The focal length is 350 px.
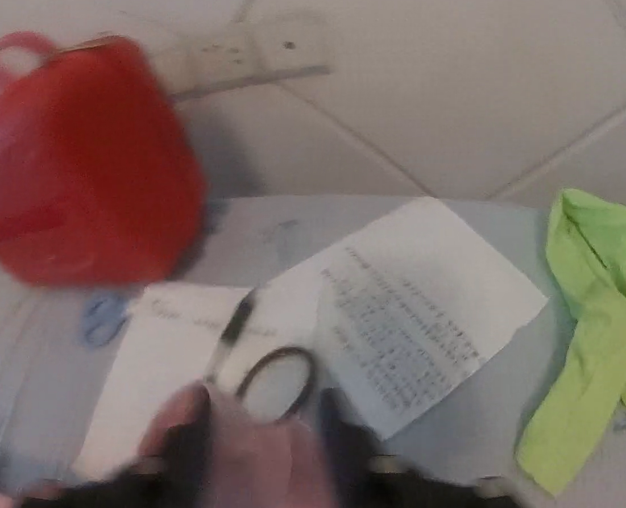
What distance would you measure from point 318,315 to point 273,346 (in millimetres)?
43

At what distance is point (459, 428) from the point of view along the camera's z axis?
7.70 inches

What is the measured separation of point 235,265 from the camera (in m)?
0.317

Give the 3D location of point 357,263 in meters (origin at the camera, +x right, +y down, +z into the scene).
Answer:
(0.038, 0.008, 0.297)

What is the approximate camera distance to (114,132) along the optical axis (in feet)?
0.733

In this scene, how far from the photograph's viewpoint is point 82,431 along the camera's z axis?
0.738ft

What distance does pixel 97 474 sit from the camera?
0.647ft

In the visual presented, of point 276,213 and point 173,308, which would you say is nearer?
point 173,308

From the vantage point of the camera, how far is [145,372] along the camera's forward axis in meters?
0.251

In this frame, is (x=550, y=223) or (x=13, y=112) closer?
(x=13, y=112)

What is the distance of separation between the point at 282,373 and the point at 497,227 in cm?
23.9

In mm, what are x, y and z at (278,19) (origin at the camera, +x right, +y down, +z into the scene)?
(-30, -275, 336)

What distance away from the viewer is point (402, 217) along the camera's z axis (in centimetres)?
32.5

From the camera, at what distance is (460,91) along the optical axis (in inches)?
14.62

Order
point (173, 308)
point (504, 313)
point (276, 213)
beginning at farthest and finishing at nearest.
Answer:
point (276, 213), point (173, 308), point (504, 313)

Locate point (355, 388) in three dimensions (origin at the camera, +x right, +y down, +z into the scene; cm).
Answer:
(3.1, 9.2, 22.6)

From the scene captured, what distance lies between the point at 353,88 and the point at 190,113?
0.225 m

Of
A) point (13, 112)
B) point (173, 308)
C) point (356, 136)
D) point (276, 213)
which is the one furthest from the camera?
point (356, 136)

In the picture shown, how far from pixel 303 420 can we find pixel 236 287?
0.134 metres

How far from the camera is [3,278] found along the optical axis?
0.405 m

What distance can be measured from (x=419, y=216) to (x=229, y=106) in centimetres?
28.9

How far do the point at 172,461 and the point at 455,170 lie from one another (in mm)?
491

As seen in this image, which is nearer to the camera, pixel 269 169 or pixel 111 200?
pixel 111 200
